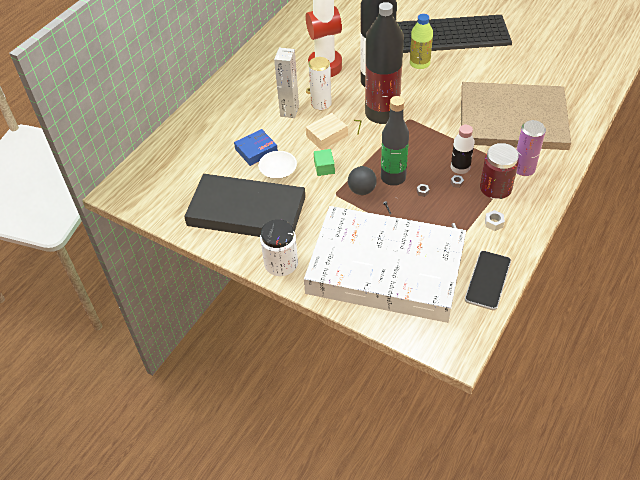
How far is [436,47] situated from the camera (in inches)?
81.84

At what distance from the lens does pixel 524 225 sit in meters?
1.686

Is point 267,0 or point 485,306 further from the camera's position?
point 267,0

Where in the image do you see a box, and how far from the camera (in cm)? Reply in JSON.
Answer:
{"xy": [287, 82], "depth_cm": 184.9}

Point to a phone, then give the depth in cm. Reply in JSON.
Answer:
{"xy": [488, 280], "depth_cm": 158.5}

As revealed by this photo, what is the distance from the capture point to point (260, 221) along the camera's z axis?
1678 millimetres

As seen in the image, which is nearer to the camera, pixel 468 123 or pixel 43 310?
pixel 468 123

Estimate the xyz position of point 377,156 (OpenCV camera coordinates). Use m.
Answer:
(0.139, -0.202, 1.838)

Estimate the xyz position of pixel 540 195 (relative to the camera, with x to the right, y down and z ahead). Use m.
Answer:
(0.504, -0.102, 1.740)

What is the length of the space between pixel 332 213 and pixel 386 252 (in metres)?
0.158

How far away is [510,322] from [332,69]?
1047 millimetres

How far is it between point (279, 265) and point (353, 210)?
0.211 meters

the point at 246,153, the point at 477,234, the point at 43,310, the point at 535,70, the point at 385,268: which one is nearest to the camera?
the point at 385,268

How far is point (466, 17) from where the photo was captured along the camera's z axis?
2157mm

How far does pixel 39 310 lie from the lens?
102.04 inches

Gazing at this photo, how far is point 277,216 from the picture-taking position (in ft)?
5.528

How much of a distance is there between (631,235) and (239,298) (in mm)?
1400

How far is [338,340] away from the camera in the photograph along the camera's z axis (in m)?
2.471

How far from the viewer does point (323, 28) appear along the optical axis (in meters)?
1.920
